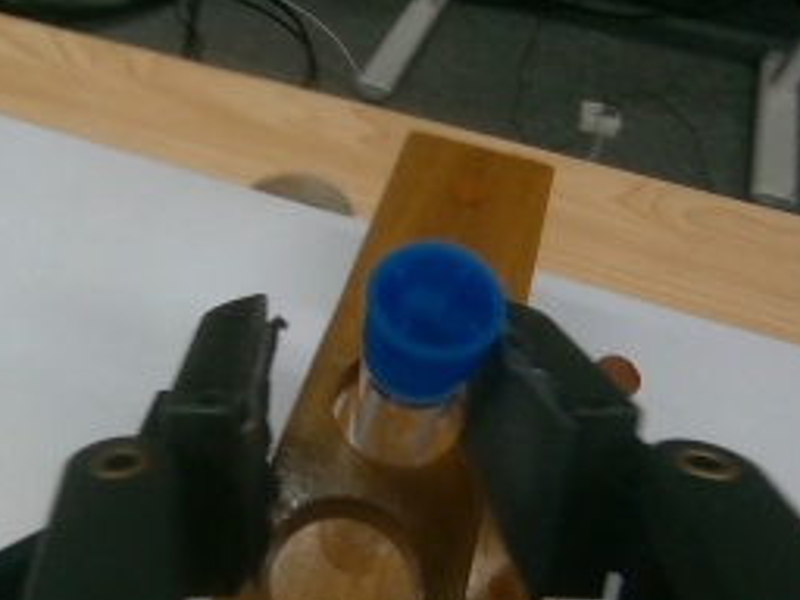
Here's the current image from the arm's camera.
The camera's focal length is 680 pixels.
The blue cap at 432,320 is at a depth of 7.3 centimetres.
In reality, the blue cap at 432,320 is 1.7 centimetres wide.
